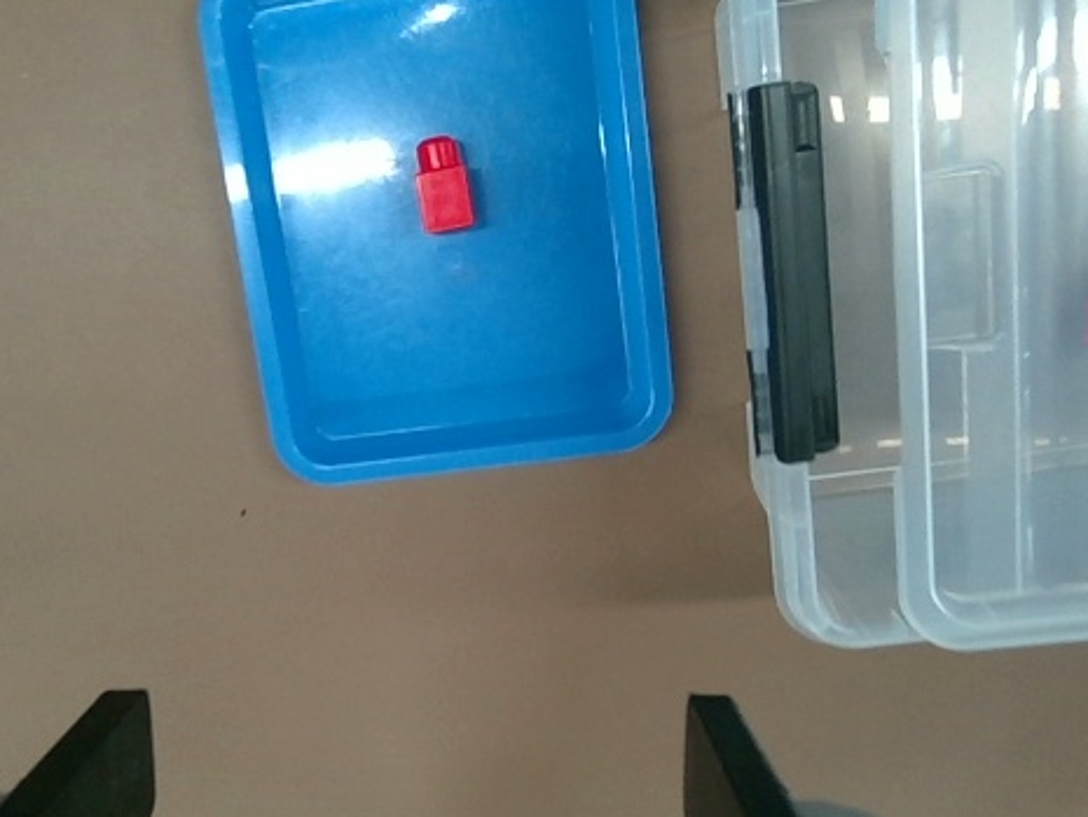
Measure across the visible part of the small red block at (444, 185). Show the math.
Physical size ≈ 6.1 cm
Edges: (436, 136), (452, 233)
Size in the image = √((452 − 436)² + (233 − 136)²) = 98 px
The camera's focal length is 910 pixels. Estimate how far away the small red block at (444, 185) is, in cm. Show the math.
Depth = focal length × physical size ÷ size in the image = 910 × 6.1 ÷ 98 = 56.6 cm
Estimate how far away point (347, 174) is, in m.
0.592
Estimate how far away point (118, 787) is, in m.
0.137
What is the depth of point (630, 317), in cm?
59.4
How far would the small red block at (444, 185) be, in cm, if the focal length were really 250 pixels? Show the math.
Depth = focal length × physical size ÷ size in the image = 250 × 6.1 ÷ 98 = 15.6 cm
